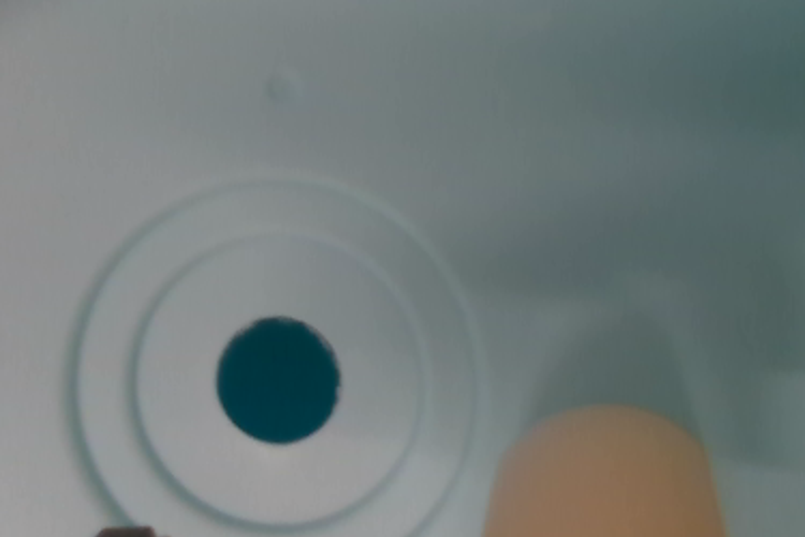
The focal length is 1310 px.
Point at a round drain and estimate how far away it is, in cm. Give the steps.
Location: (275, 372)
Endpoints: (76, 383), (475, 383)
Size in pixels = 475 - 76 = 399 px
Real size: about 5.8 cm
Depth = focal length * real size / size in pixels = 1310 * 5.8 / 399 = 19.0 cm
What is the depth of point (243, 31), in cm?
18.8
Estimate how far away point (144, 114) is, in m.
0.189
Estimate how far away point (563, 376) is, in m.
0.187
